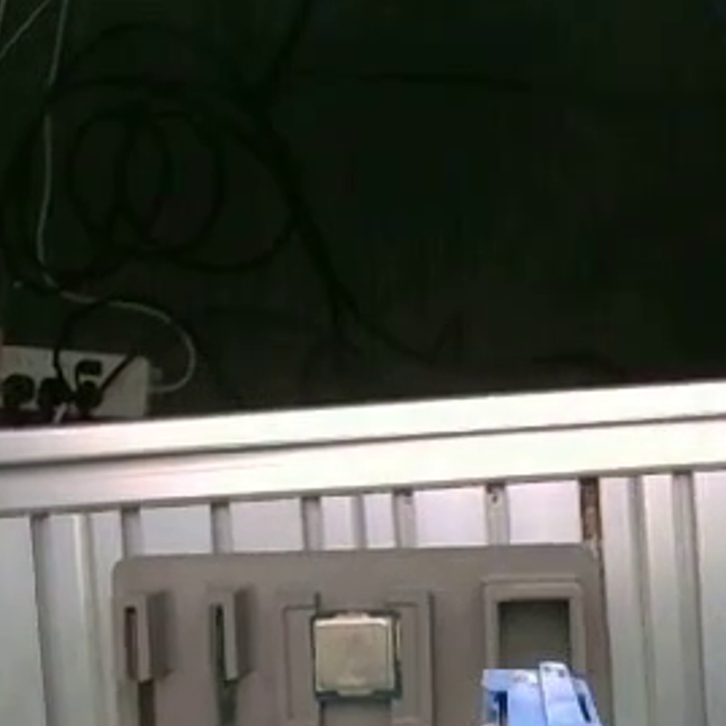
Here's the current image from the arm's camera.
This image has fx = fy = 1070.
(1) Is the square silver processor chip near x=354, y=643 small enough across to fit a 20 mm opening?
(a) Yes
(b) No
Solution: b
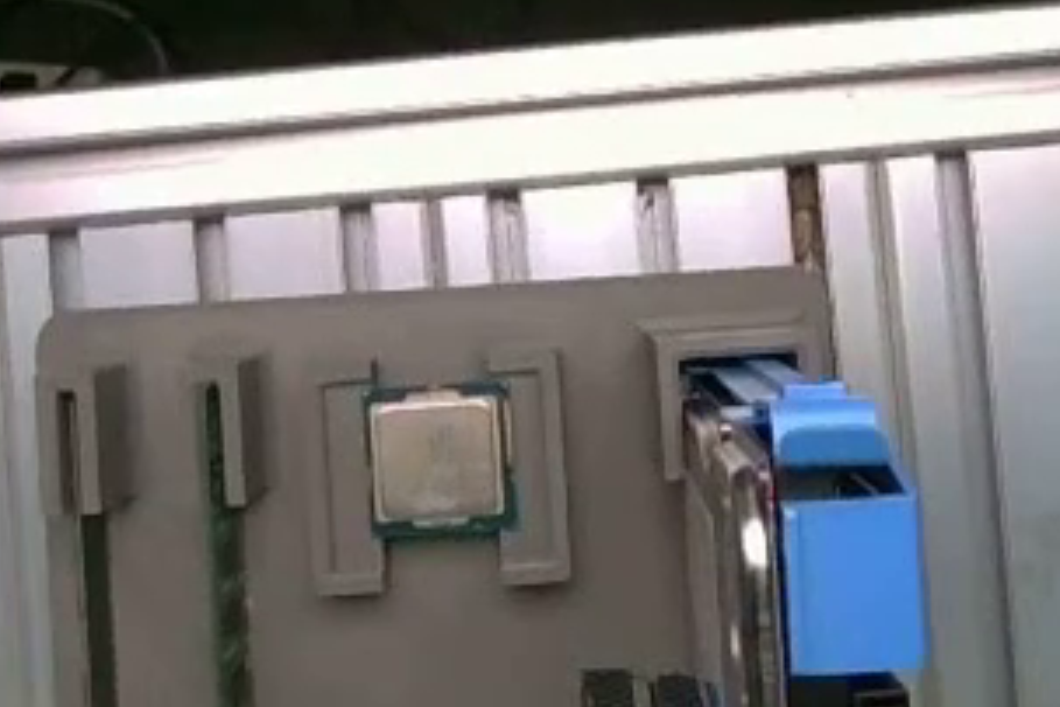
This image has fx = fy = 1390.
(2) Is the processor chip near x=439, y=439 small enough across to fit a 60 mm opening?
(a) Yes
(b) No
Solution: a
